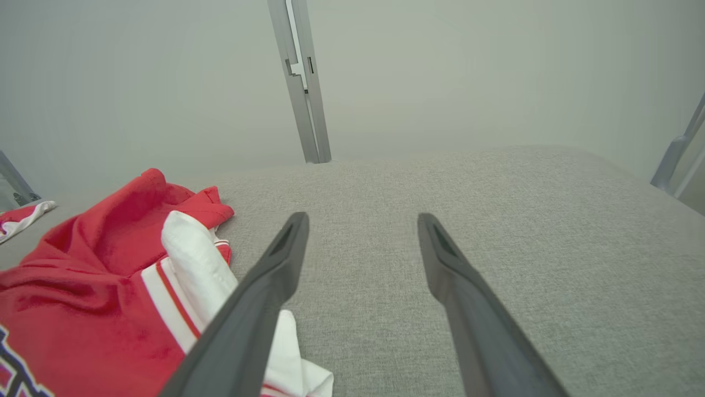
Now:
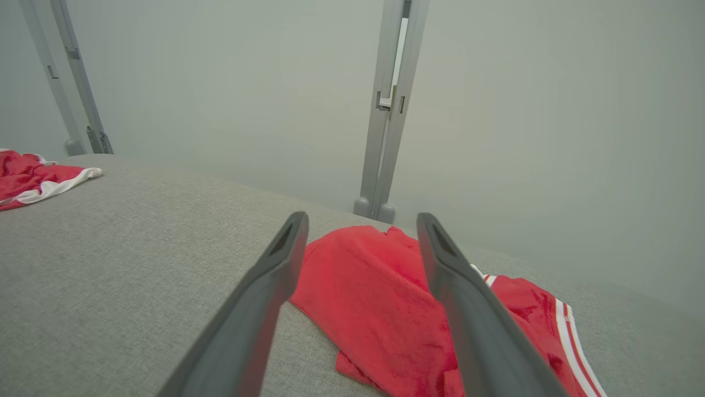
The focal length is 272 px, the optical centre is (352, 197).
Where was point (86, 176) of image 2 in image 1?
[42, 210]
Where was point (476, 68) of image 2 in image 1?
[359, 13]
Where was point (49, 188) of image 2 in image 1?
[12, 227]
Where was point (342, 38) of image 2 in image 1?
[237, 21]
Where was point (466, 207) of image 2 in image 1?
[395, 137]
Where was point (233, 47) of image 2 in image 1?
[137, 61]
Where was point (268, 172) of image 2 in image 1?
[215, 169]
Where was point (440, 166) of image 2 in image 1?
[362, 108]
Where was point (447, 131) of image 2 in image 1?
[356, 76]
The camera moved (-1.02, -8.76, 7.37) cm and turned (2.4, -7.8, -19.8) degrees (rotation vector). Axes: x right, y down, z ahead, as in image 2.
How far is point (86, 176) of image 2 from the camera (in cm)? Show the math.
Same point in image 1: (42, 210)
Lens distortion: too large to triangulate
Estimated depth: about 39.7 cm
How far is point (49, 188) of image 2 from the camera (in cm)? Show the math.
Same point in image 1: (12, 227)
Lens distortion: too large to triangulate
Estimated depth: about 35.3 cm
